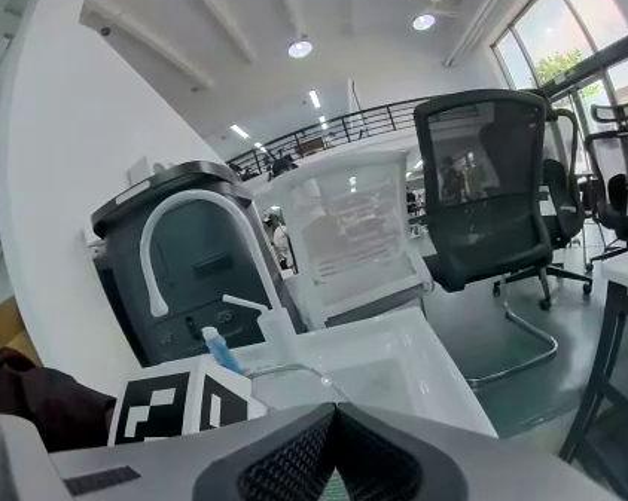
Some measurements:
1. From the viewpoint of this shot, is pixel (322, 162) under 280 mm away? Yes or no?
no
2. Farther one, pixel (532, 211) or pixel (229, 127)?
pixel (229, 127)
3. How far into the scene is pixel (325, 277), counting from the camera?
roughly 774 mm
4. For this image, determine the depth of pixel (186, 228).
roughly 657 mm
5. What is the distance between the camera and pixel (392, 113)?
roughly 5175 mm
